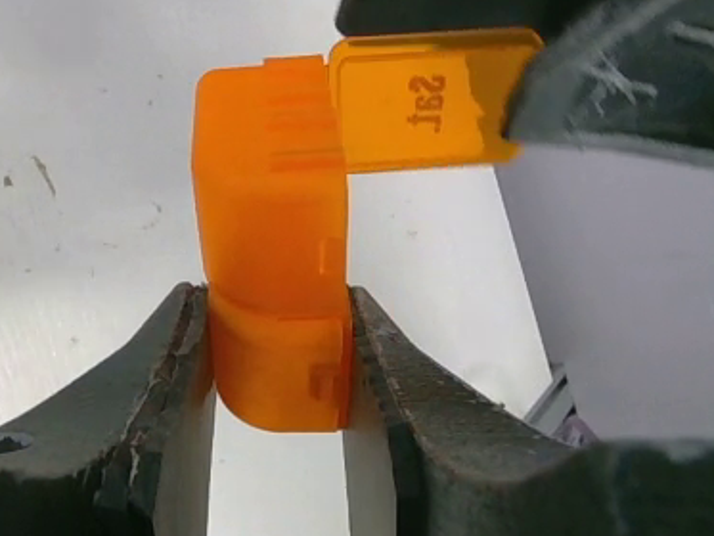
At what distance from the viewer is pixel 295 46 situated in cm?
43.0

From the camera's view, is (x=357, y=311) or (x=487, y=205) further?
(x=487, y=205)

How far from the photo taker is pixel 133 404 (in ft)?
0.279

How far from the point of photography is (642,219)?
68.2 centimetres

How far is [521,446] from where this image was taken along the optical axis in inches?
2.96

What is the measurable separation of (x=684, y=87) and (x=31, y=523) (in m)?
0.137

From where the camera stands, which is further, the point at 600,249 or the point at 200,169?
the point at 600,249

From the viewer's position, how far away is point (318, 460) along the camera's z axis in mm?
373

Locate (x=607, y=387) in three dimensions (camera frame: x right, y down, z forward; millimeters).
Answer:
(230, 109, 729)

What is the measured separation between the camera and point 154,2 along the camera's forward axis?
0.330m

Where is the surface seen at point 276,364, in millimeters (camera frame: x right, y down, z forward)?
(-13, 15, 117)

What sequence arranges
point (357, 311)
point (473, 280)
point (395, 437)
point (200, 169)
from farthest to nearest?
point (473, 280), point (357, 311), point (200, 169), point (395, 437)

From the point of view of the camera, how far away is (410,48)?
0.126 metres

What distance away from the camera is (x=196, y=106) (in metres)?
0.112

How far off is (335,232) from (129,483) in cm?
5.1

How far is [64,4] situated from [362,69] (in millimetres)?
210

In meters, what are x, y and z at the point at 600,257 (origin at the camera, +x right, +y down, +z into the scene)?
(0.218, -0.011, 0.705)

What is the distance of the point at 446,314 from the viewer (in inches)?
21.06

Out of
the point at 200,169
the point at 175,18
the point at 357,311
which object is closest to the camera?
the point at 200,169

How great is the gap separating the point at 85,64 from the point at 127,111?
0.026 metres

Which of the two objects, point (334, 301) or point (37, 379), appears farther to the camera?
point (37, 379)

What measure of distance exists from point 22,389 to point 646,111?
20.1 centimetres
